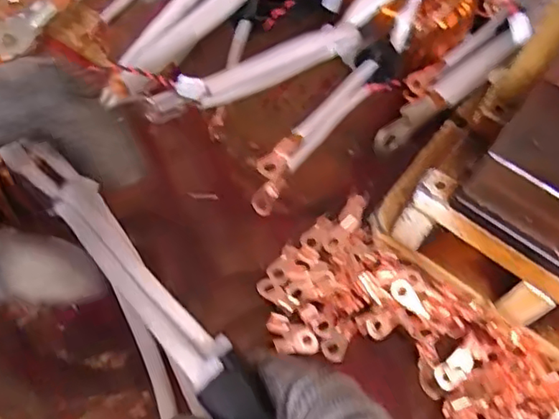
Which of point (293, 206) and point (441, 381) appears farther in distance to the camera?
point (293, 206)

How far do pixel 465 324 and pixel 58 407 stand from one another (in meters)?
0.21

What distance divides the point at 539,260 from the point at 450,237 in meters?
0.06

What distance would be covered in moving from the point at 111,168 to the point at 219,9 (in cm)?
19.5

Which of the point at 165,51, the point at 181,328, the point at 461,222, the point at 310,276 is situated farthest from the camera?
the point at 165,51

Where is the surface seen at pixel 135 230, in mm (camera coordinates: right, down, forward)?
(-81, 12, 319)

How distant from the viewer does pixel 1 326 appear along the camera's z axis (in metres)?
0.28

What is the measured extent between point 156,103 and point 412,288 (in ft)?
0.57

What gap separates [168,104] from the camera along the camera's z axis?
0.31 metres

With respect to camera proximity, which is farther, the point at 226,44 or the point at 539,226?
the point at 226,44

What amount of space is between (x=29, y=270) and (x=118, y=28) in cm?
27.7

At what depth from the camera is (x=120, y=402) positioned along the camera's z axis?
27.2 centimetres

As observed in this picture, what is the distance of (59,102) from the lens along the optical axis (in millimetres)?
181

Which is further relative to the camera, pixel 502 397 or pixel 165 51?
pixel 165 51

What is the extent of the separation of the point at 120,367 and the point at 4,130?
144mm

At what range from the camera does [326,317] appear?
1.002ft

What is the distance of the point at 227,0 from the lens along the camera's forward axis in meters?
0.39

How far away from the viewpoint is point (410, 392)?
29.6 cm

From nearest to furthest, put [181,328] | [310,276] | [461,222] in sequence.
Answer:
1. [181,328]
2. [461,222]
3. [310,276]

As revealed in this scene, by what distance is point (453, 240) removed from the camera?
0.33 metres

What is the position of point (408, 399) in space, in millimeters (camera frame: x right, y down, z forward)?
(65, 96, 294)

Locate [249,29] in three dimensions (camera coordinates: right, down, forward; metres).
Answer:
(-0.022, -0.126, 0.403)

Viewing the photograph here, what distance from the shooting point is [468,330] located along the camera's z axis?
313 millimetres
